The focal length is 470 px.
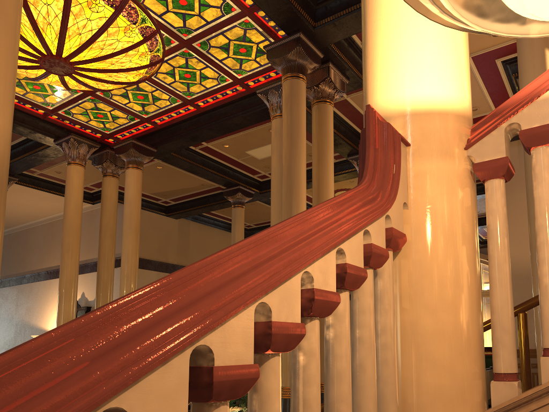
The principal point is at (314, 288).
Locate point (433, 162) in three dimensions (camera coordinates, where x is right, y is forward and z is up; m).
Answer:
(0.35, 1.35, 0.36)

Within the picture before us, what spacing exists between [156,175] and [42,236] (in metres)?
7.06

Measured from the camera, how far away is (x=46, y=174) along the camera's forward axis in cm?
1254

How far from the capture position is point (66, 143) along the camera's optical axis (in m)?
9.71

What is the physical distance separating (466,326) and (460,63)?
0.80 meters

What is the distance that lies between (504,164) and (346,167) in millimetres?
11015

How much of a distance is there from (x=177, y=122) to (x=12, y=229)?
12256 mm

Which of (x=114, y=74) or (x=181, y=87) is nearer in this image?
(x=114, y=74)

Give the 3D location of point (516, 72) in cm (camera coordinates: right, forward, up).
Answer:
(342, 787, 366)

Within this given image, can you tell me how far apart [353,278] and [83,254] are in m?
16.4

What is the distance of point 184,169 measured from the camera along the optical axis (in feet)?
38.0

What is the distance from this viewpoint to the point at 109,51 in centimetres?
673

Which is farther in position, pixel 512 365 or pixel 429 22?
pixel 429 22

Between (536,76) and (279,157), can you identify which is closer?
(536,76)

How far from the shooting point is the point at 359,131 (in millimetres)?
10300

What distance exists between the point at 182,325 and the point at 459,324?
2.98 ft

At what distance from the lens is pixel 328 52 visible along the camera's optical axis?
23.3 ft

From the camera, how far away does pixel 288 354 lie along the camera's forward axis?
6.29 metres

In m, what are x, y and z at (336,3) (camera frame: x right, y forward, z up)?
(0.29, 6.36, 3.90)

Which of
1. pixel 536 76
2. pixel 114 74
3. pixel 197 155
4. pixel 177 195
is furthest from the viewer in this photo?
pixel 177 195

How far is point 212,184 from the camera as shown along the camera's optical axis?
13.5 m

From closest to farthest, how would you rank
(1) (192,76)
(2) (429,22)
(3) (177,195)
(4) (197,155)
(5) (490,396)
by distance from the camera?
(2) (429,22)
(1) (192,76)
(5) (490,396)
(4) (197,155)
(3) (177,195)

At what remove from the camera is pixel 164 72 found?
26.3 feet
